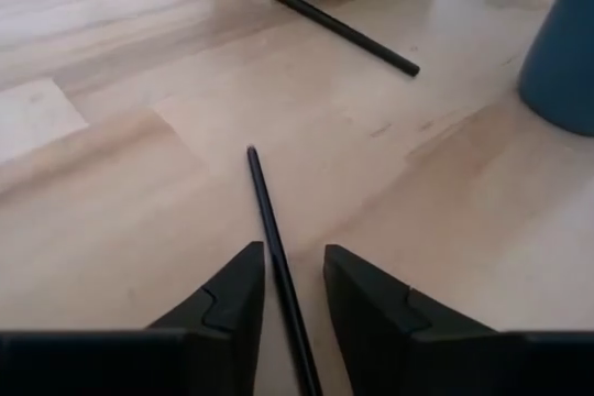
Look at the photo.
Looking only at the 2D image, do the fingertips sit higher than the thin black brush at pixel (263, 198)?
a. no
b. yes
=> a
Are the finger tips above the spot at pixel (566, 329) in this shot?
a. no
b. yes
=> b
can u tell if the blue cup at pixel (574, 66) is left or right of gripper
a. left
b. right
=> b
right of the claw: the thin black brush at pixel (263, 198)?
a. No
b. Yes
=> a
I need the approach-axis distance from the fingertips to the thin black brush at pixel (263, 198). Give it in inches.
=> 0.5 inches
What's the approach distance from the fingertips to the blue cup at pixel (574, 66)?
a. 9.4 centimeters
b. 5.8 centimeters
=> b
